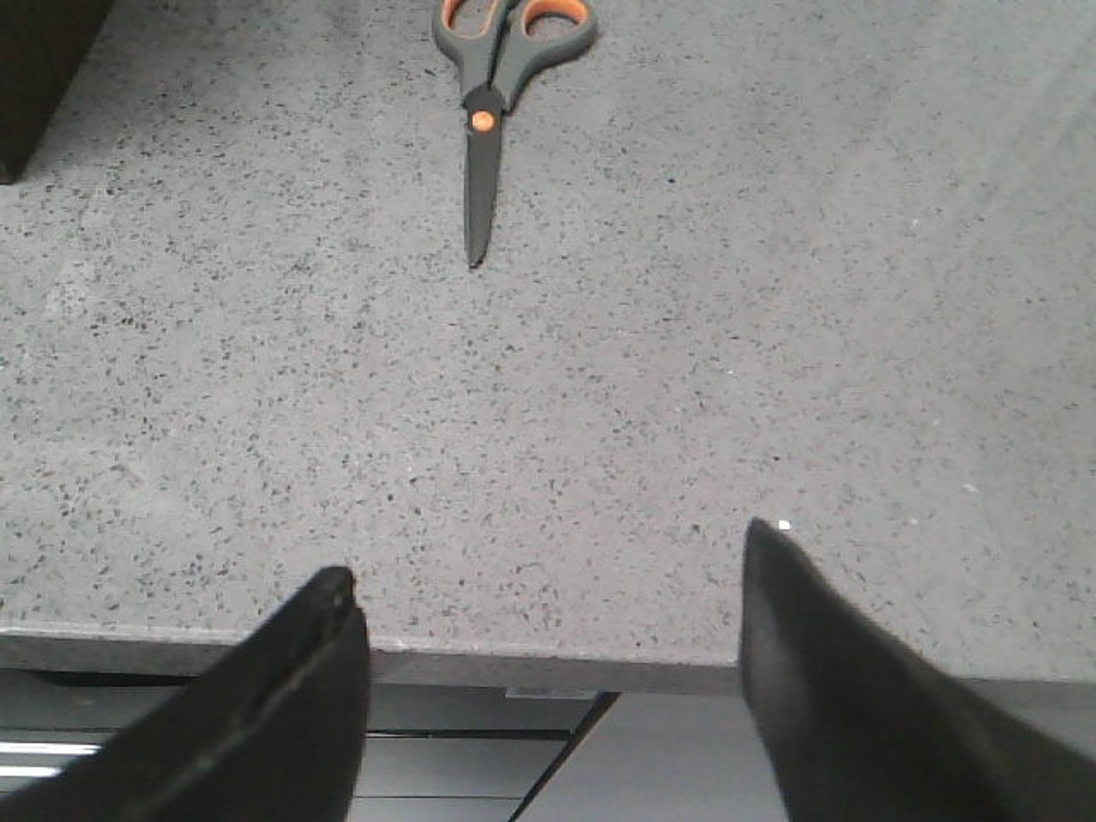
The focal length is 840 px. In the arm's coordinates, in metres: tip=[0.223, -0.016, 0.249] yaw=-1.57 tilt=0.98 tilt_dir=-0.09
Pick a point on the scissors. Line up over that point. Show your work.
Scissors: pixel (497, 60)
Going straight down, the gripper lands at: (504, 808)
Gap right in the image ≈ -0.009 m
Gap up in the image ≈ 0.321 m
Image right, in the arm's axes = (cos(yaw), sin(yaw)) = (cos(-1.57), sin(-1.57)) = (0.001, -1.000)
Image up, in the arm's axes = (-sin(yaw), cos(yaw)) = (1.000, 0.001)
Move = gap right * image right + gap up * image up = -0.009 * (0.001, -1.000) + 0.321 * (1.000, 0.001) = (0.321, 0.009) m
Goal = tip + move = (0.223, -0.016) + (0.321, 0.009) = (0.544, -0.007) m
Distance to move = sqrt(0.321^2 + 0.009^2) = 0.321 m
Lined up before the move (within 0.02 m)? 0.321 >= 0.02, so no
